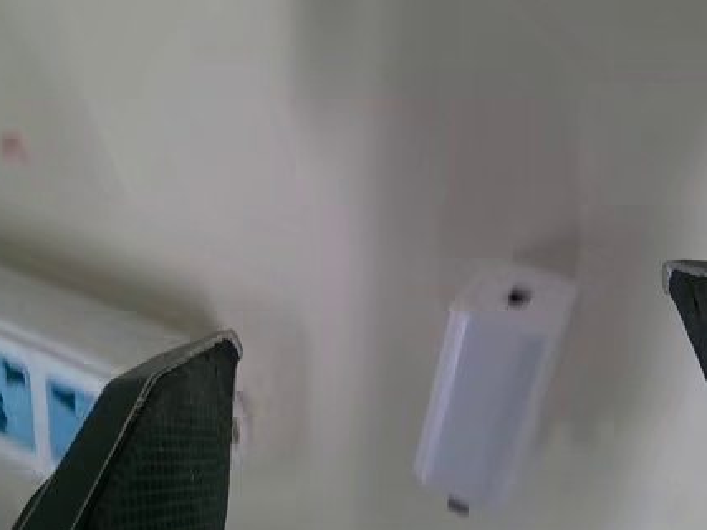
Is the charger located at <494, 386> or pixel <105, 411> the nearer one? Answer: pixel <105, 411>
Pixel <121, 270> or pixel <548, 80>, farther from camera? Answer: pixel <121, 270>
Estimate the distance between the camera and pixel <368, 130>. Write numbers in words. Answer: seventeen centimetres
Please tell me the depth of pixel <504, 429> as seen from the camera. Write numbers in words. Answer: thirteen centimetres
Need depth of pixel <634, 429> from the camera. Write numbers in words. Answer: fifteen centimetres
